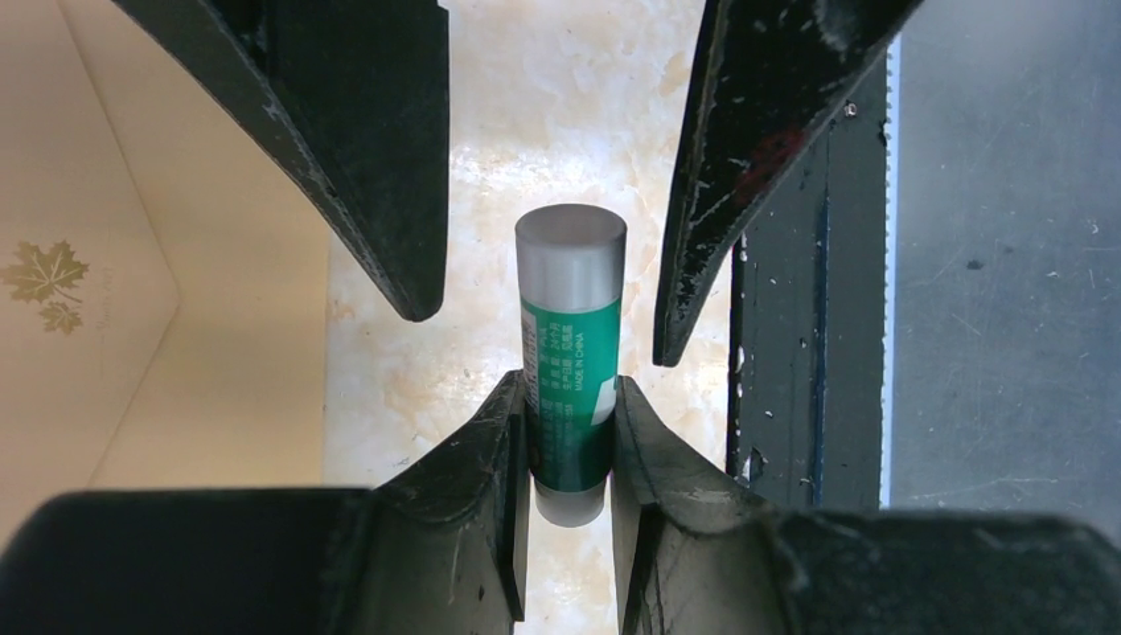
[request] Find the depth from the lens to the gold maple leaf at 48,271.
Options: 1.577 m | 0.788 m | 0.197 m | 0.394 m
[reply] 0.197 m
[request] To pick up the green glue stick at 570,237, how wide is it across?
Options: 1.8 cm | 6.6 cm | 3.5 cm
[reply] 1.8 cm
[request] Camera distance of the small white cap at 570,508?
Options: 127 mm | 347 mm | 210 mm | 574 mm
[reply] 127 mm
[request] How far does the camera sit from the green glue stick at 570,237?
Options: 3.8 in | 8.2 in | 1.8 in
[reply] 3.8 in
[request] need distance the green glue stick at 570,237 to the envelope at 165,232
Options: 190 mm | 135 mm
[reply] 190 mm
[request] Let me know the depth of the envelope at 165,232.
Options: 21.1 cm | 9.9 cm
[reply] 21.1 cm
